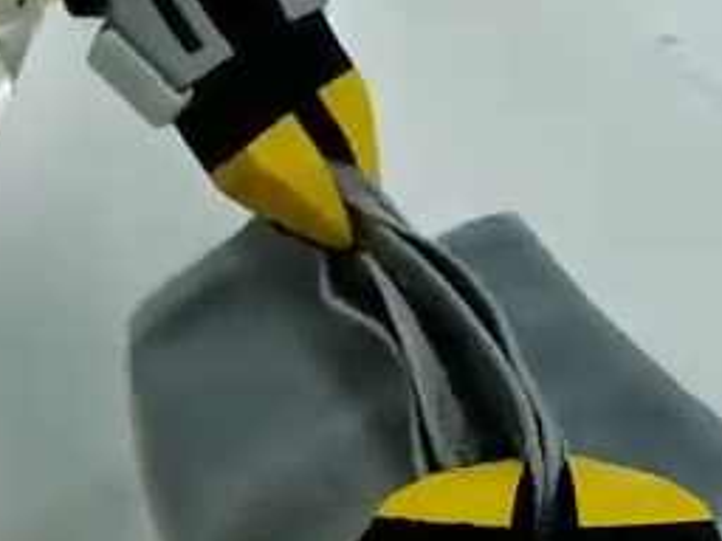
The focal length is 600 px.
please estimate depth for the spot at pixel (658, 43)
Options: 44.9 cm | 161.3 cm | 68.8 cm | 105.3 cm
44.9 cm
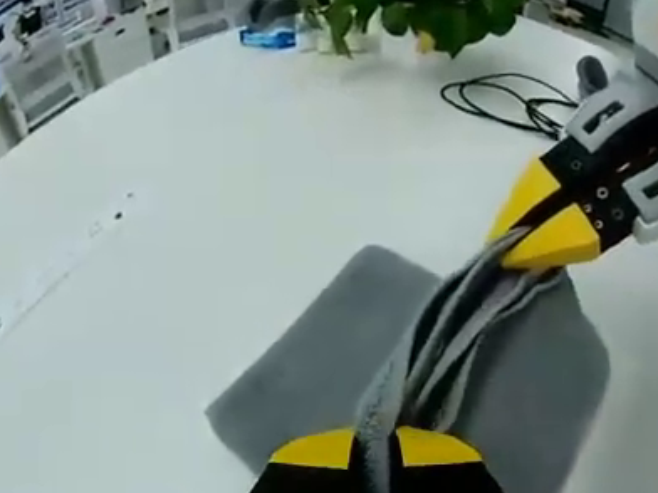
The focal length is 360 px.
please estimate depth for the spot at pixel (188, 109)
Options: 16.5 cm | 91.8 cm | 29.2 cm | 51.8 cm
51.8 cm
